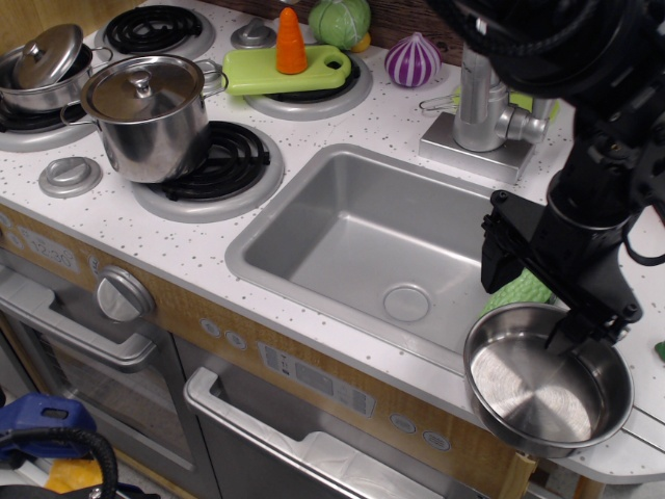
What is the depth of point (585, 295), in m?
0.345
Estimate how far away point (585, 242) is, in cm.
30.9
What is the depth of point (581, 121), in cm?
28.9
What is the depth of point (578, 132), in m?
0.295
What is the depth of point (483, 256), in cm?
38.2
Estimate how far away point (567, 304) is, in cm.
35.1
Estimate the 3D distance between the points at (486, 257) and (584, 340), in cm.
7.3
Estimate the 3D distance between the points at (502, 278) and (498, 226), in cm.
4.5
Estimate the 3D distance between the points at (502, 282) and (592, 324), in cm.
8.1
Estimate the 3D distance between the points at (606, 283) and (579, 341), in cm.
3.6
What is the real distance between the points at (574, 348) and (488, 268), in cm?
6.7
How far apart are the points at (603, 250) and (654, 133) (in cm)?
10.2
